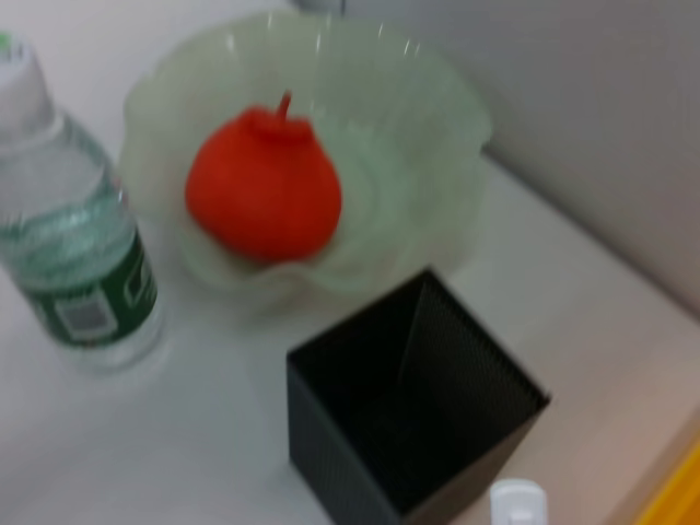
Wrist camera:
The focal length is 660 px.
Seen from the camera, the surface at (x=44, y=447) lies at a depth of 330 mm.
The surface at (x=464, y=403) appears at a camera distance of 298 mm.
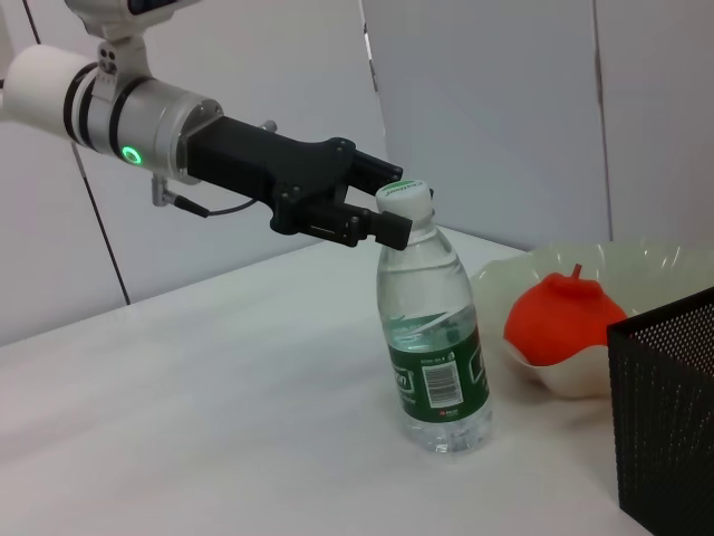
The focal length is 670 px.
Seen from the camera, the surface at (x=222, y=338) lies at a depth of 701 mm.
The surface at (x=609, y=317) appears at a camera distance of 471 mm.
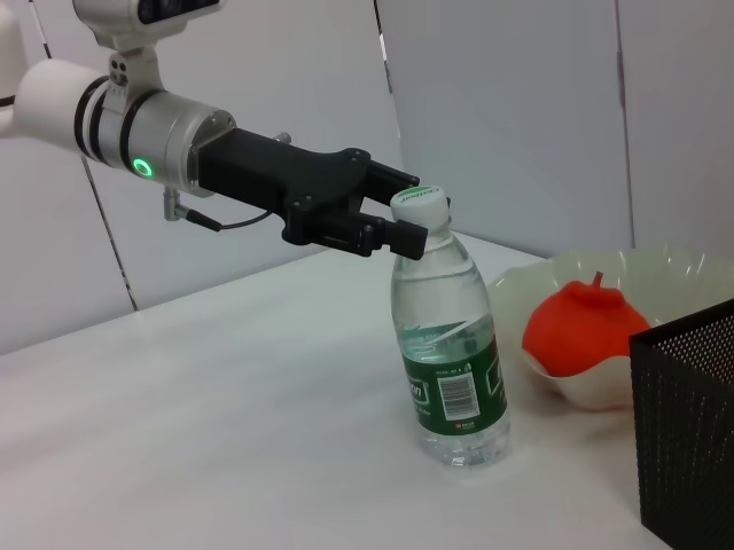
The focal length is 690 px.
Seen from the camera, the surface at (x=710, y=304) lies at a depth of 535 mm.
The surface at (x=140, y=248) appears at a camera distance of 865 mm.
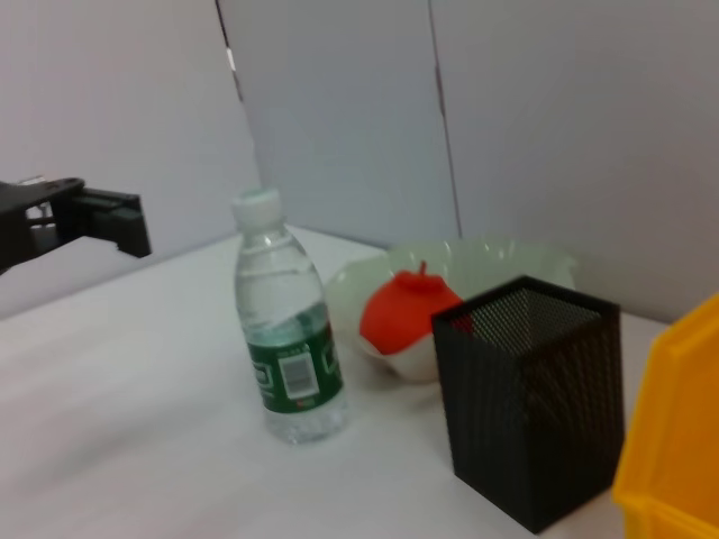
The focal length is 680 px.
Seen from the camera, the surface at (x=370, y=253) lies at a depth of 822 mm.
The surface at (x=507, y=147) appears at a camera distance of 619 mm.
